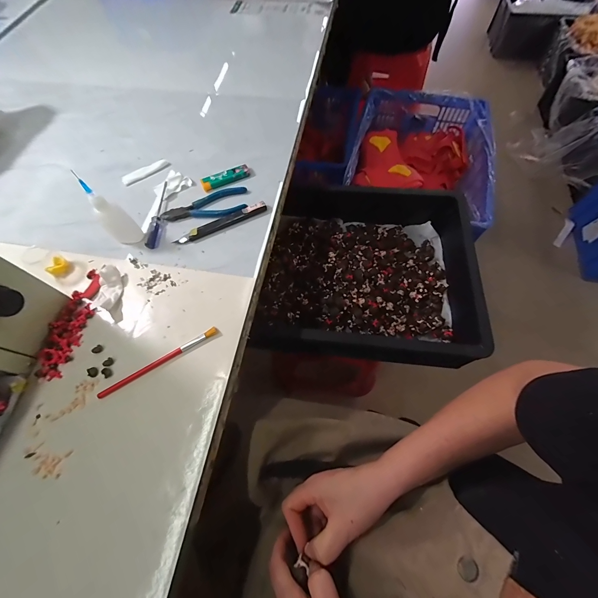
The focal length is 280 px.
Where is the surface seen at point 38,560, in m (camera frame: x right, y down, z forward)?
(-0.281, 0.282, 0.303)

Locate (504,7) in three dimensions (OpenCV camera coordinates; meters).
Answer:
(1.270, -1.806, 1.736)

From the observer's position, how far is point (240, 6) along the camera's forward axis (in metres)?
0.706

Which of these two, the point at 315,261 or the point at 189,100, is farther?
the point at 315,261

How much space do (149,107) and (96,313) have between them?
1.358 ft

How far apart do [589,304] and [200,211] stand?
5.766 ft

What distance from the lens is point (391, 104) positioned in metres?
1.233

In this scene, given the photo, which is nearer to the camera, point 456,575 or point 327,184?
point 456,575

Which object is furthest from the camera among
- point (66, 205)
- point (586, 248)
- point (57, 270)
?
point (586, 248)

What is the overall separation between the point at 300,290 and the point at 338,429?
0.358m

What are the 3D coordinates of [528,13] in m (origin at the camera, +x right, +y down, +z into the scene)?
(1.305, -1.622, 1.592)

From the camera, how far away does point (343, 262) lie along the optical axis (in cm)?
66.7

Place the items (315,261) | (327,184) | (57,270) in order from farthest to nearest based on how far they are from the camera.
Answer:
(327,184)
(315,261)
(57,270)

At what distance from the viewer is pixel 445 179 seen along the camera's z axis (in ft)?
3.672

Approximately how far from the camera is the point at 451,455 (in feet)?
0.981

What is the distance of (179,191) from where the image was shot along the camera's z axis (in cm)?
44.8

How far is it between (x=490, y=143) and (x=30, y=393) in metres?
1.352

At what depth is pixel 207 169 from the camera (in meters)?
0.471

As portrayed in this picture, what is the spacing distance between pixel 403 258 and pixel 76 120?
74.4 cm

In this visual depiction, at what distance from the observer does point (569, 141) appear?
1.377m

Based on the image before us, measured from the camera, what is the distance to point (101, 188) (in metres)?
0.449

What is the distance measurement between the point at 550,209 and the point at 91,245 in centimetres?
179.1

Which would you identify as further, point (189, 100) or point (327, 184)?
point (327, 184)
